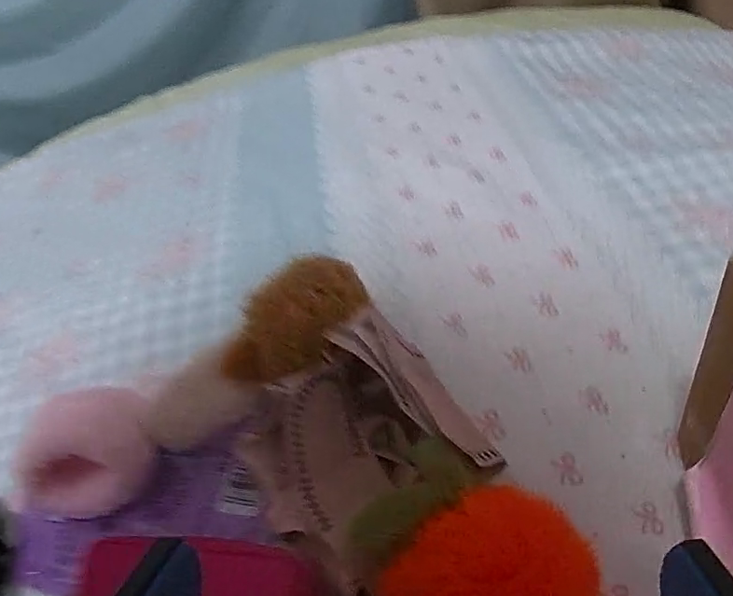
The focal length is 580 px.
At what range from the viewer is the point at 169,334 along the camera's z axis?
1.054ft

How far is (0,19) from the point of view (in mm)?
697

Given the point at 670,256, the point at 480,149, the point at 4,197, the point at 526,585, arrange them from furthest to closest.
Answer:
the point at 4,197 → the point at 480,149 → the point at 670,256 → the point at 526,585

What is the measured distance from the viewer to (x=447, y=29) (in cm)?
59.9

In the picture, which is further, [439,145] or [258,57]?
[258,57]

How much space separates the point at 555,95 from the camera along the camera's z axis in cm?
43.8

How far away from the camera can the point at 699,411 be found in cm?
18.1

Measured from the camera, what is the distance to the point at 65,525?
0.787 ft

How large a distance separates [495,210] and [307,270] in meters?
0.134

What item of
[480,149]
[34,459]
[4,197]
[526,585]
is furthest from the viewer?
[4,197]

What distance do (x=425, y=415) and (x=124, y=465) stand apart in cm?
13.7

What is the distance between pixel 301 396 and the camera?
21.9 centimetres

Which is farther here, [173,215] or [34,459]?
[173,215]

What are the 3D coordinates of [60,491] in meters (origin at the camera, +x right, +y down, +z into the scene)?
(-0.147, 0.084, 0.232)

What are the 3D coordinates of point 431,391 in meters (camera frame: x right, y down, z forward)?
(0.026, 0.038, 0.232)

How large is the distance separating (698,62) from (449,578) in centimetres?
53.9

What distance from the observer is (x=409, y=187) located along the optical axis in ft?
1.222

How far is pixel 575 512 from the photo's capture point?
199 mm

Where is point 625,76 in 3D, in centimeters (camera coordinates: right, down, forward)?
(22.3, -20.6, 45.2)

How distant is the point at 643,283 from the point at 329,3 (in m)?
0.738

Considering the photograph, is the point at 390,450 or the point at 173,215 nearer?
the point at 390,450

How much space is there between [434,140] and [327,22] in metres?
0.546

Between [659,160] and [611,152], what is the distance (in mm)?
35
